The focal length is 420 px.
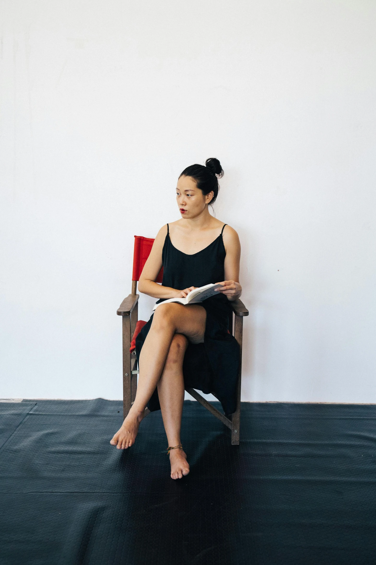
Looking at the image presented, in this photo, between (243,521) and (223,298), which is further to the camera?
(223,298)

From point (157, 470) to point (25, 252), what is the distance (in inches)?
56.7

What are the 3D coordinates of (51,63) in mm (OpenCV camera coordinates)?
(-744, -1196, 2312)

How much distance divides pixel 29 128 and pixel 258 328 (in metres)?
1.74

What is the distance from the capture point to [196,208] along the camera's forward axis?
2.11 metres

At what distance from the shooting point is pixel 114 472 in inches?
70.5

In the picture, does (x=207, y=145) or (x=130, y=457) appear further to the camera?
(x=207, y=145)

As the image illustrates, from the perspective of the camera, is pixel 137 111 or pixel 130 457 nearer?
pixel 130 457

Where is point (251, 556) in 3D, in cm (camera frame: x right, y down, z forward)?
(20, 87, 135)

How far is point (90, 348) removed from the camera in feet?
8.41

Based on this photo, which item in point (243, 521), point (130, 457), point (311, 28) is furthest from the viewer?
point (311, 28)

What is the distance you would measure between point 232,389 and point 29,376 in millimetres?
1321

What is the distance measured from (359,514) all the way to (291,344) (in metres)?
1.11

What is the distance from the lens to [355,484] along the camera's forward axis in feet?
5.71

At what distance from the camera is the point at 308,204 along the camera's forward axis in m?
2.43

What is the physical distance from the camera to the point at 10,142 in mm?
2371

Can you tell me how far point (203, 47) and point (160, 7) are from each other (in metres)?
0.31

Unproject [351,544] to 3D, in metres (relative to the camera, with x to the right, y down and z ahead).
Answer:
(0.54, 0.87, 1.41)

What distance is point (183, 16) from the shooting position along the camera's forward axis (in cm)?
228

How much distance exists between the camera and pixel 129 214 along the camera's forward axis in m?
2.44

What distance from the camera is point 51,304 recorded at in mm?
2525

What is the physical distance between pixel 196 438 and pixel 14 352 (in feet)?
4.05

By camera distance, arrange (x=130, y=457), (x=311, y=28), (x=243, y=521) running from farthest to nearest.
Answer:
1. (x=311, y=28)
2. (x=130, y=457)
3. (x=243, y=521)
